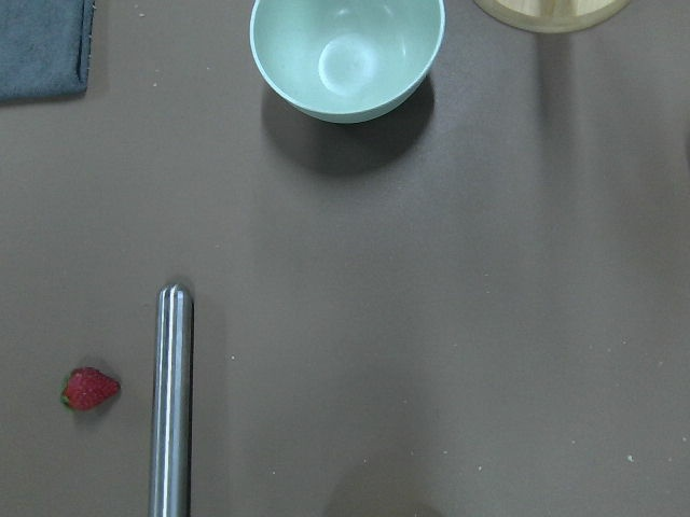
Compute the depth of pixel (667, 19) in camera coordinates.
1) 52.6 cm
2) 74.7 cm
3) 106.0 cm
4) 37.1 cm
4) 37.1 cm
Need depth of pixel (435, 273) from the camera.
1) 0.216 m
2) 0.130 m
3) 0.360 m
3) 0.360 m
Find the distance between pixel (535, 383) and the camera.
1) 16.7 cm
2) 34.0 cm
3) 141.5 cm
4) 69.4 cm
2) 34.0 cm
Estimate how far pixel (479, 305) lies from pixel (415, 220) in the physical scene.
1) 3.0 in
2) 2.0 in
1) 3.0 in
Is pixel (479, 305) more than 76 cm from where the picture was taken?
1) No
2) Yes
1) No
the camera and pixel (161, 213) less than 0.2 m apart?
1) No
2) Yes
1) No
